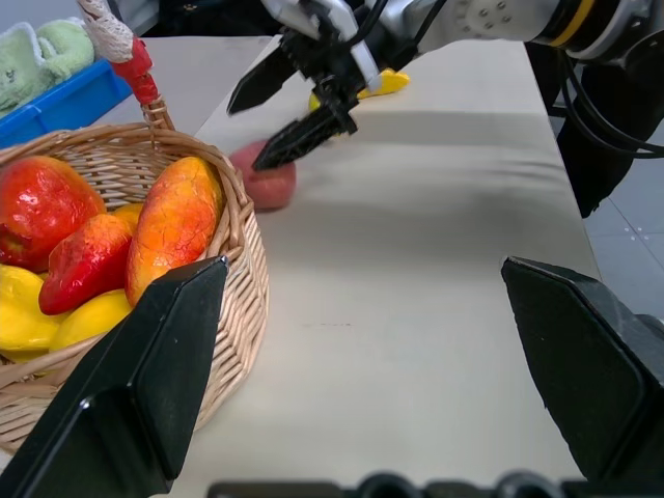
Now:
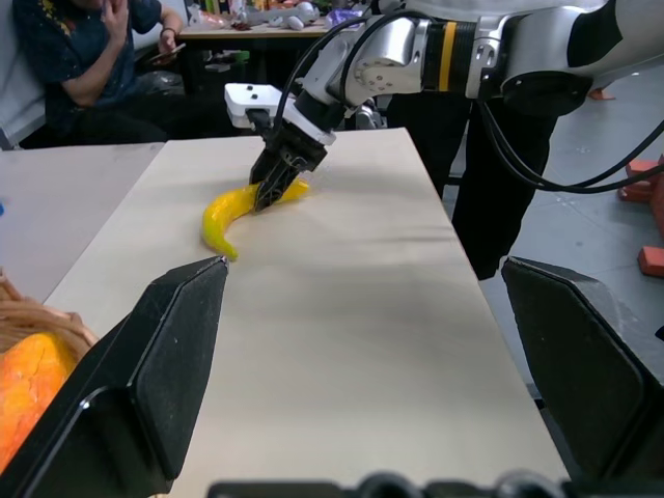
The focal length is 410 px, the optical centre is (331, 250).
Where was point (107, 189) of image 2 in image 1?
[220, 75]
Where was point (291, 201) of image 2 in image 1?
[387, 95]
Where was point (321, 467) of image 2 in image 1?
[399, 303]
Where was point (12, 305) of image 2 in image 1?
[169, 133]
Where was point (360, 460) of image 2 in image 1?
[434, 303]
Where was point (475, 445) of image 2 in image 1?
hidden
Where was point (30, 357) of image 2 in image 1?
[190, 168]
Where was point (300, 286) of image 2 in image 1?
[393, 168]
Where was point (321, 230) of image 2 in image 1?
[417, 124]
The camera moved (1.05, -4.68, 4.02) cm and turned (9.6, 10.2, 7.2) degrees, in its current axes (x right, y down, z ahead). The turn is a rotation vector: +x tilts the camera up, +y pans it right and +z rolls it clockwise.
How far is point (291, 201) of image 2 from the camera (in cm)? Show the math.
In image 1: (387, 95)
Lens distortion: small
Corrected for the turn = (387, 95) rotated by (-9.6, -10.2, -7.2) degrees = (298, 169)
Disparity in y = 169 - 201 = -32 px
Pixels from centre = 169 - 250 = -81 px
Depth = (focal length · move down - pixels from centre · move ahead) / disparity = (410 · (-4.68) - (-81) · 4.02) / (-32) = (-1918.8 - (-325.62)) / (-32) = -1593.18 / (-32) = 49.8 cm
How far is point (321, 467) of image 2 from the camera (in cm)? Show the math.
In image 1: (399, 303)
Lens distortion: small
Corrected for the turn = (399, 303) rotated by (-9.6, -10.2, -7.2) degrees = (337, 369)
Disparity in y = 369 - 467 = -98 px
Pixels from centre = 369 - 250 = 119 px
Depth = (focal length · move down - pixels from centre · move ahead) / disparity = (410 · (-4.68) - 119 · 4.02) / (-98) = (-1918.8 - 478.38) / (-98) = -2397.18 / (-98) = 24.5 cm
